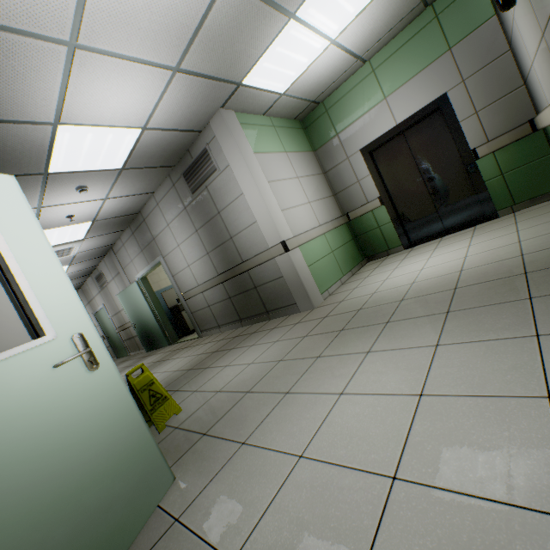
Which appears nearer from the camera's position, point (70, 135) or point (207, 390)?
point (207, 390)

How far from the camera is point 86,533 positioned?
47.8 inches

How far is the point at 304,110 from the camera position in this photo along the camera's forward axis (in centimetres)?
536

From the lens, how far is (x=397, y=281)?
3600 mm

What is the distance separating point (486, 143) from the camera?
162 inches

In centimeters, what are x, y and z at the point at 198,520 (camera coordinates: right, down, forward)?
(-37, 119, 134)

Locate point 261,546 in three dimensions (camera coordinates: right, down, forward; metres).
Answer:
(-0.05, 1.06, 1.07)

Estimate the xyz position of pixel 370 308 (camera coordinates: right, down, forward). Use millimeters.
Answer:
(1079, 373, 3098)

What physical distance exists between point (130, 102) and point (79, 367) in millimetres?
3045

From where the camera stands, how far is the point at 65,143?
329cm

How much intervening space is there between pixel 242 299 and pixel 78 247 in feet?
14.8

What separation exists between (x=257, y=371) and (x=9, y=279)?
82.9 inches

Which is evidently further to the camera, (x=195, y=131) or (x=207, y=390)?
(x=195, y=131)

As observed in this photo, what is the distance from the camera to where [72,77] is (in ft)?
8.34

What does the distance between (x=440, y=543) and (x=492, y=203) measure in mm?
4954

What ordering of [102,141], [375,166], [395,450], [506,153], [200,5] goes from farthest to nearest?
[375,166] → [506,153] → [102,141] → [200,5] → [395,450]

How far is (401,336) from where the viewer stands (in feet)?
7.05

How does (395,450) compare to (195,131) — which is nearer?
(395,450)

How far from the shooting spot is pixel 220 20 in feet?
8.79

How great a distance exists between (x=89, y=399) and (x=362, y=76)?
590 cm

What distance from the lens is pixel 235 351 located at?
3965 mm

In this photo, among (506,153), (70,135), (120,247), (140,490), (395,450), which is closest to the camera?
(395,450)

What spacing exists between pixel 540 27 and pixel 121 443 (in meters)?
3.98
